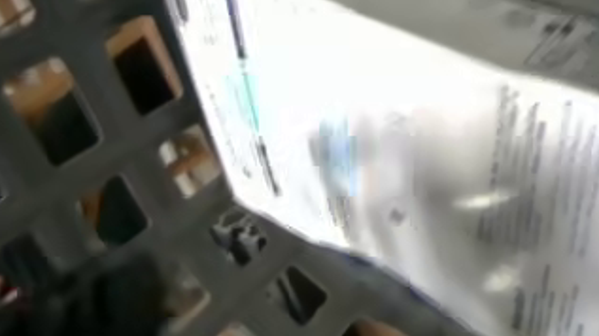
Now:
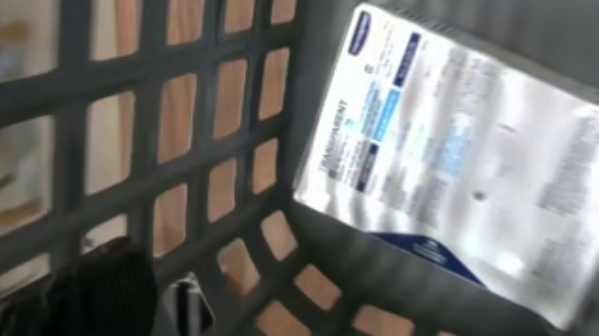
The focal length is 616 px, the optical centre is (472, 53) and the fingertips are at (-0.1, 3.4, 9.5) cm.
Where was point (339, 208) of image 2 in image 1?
[273, 213]
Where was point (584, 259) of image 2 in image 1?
[575, 314]
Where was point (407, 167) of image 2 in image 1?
[303, 171]
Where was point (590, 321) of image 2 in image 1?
out of view
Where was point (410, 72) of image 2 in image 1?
[247, 39]
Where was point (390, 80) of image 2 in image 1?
[233, 52]
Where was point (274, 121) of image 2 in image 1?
[179, 108]
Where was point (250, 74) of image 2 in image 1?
[77, 70]
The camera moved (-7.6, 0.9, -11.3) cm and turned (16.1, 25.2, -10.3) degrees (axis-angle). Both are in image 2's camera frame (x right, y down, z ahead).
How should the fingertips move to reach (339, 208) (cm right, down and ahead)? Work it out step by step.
In image 1: (273, 213)
Lens distortion: small
Without the rotation = (273, 213) rotated by (-16.1, -25.2, 10.3) degrees = (-235, 425)
Shift in x = -235 - 339 = -574 px
Pixels from centre = -235 - 472 = -707 px
Depth = (focal length × move right - pixels from centre × move ahead) / shift = (616 × (-7.6) - (-707) × (-11.3)) / (-574) = (-4681.6 - 7989.1) / (-574) = -12670.7 / (-574) = 22.1 cm
Right of the camera = (x - centre x) × depth / focal length = (339 - 472) × 22.1 / 616 = -4.8 cm
Down from the camera = (y - centre y) × depth / focal length = (208 - 53) × 22.1 / 616 = 5.6 cm
Offset = (right, down, depth) - fingertips = (-4.8, 5.6, 22.1) - (-0.1, 3.4, 9.5) = (-4.7, 2.2, 12.6) cm
Between the fingers? no
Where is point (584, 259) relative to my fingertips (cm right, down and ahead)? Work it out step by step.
In image 1: (575, 314)
Lens distortion: small
Without the rotation = (575, 314) rotated by (-16.1, -25.2, 10.3) degrees = (211, 565)
Shift in x = 211 - 584 = -373 px
Pixels from centre = 211 - 472 = -261 px
Depth = (focal length × move right - pixels from centre × move ahead) / shift = (616 × (-7.6) - (-261) × (-11.3)) / (-373) = (-4681.6 - 2949.3) / (-373) = -7630.9 / (-373) = 20.5 cm
Right of the camera = (x - centre x) × depth / focal length = (584 - 472) × 20.5 / 616 = 3.7 cm
Down from the camera = (y - centre y) × depth / focal length = (259 - 53) × 20.5 / 616 = 6.9 cm
Offset = (right, down, depth) - fingertips = (3.7, 6.9, 20.5) - (-0.1, 3.4, 9.5) = (3.8, 3.5, 11.0) cm
Between the fingers? no
